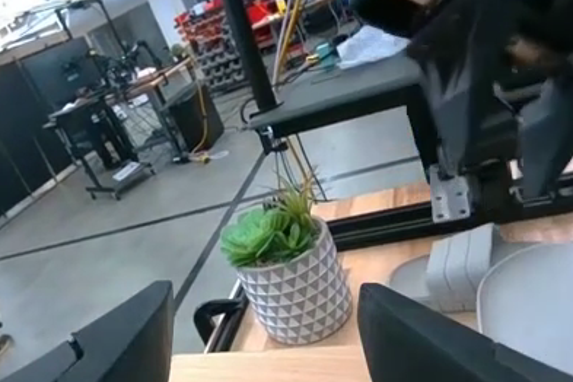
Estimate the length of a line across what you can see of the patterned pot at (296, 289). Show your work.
Physical size ≈ 12.2 cm
Opposite edges: (253, 307), (341, 268)
Size in pixels = √((341 − 253)² + (307 − 268)²) = 96 px
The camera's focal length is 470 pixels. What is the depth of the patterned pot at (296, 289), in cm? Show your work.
Distance from the camera = focal length × physical size / size in pixels = 470 × 12.2 / 96 = 59.7 cm
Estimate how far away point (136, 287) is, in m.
2.770
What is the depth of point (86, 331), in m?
0.078
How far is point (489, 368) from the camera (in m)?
0.066
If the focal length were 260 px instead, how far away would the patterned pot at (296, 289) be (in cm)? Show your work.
Distance from the camera = focal length × physical size / size in pixels = 260 × 12.2 / 96 = 33.0 cm
